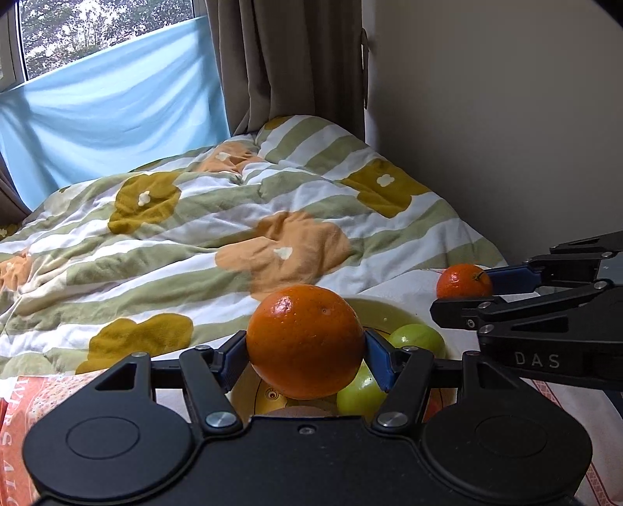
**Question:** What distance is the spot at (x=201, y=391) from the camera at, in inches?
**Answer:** around 2.9 inches

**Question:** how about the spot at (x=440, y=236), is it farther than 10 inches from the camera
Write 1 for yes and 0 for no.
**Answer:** 1

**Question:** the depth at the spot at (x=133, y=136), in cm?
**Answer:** around 105.3 centimeters

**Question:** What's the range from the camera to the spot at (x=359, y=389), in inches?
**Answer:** around 7.5 inches

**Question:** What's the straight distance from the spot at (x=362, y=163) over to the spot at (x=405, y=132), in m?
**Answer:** around 0.347 meters

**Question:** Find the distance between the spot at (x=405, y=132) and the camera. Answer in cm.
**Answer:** around 100.9 centimeters

